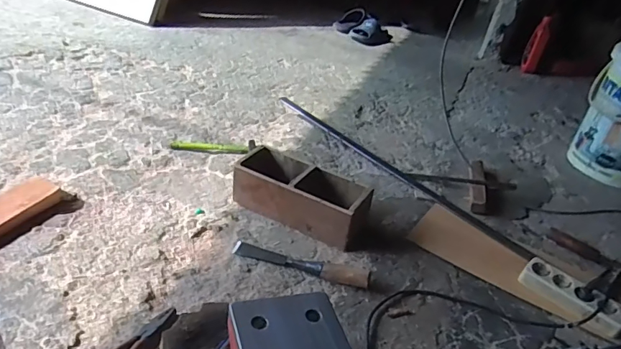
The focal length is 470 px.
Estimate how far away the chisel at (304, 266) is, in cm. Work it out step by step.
Endpoints: (232, 250), (370, 281)
True size ≈ 28.4 cm
Size in the image = sqrt((370 - 232)^2 + (281 - 250)^2) = 141 px
Distance from the camera = focal length * true size / size in the image = 470 * 28.4 / 141 = 94.7 cm
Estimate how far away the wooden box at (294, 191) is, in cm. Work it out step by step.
Endpoints: (233, 169), (364, 223)
True size ≈ 32.5 cm
Size in the image = sqrt((364 - 233)^2 + (223 - 169)^2) = 142 px
Distance from the camera = focal length * true size / size in the image = 470 * 32.5 / 142 = 107.6 cm
